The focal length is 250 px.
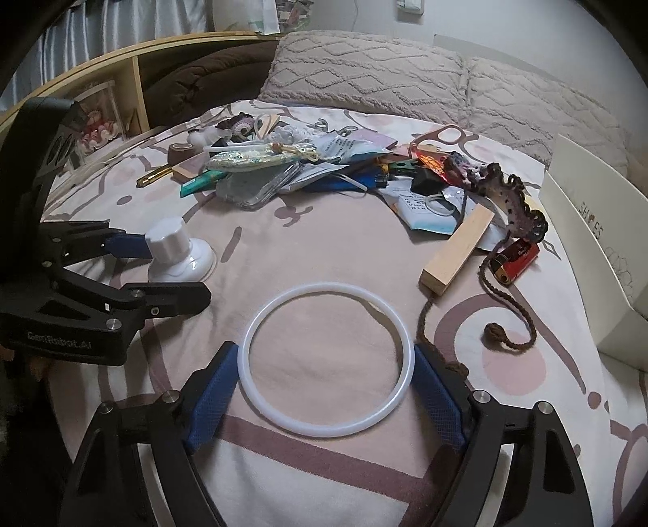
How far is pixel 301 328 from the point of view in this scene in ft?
0.399

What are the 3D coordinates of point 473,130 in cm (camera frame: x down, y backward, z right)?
(-42.0, -52.3, 41.3)

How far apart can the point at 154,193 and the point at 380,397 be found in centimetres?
30.7

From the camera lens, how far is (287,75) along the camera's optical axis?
23.53 inches

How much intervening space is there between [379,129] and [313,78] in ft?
1.279

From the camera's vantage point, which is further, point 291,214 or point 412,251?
point 291,214

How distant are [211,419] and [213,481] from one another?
0.096ft

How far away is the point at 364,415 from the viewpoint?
90mm

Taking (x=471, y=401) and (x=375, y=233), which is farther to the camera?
(x=375, y=233)

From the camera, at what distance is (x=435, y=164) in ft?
0.766

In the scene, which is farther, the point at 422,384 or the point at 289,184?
the point at 289,184

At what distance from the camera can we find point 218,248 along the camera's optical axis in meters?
0.167

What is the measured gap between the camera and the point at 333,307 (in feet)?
0.431

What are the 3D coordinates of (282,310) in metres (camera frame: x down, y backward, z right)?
(0.016, -0.129, -0.023)

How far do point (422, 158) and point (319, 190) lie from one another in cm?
12.0

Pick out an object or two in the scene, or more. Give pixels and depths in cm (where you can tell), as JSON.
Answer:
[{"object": "knob", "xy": [174, 247], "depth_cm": 13.0}, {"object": "brown cord", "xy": [510, 345]}, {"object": "red lighter", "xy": [519, 260], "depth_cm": 15.2}, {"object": "thin white ring", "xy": [328, 287]}, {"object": "wooden block", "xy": [458, 251], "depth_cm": 14.3}]

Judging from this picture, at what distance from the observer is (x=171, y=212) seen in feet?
0.687

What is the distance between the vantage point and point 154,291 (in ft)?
0.338
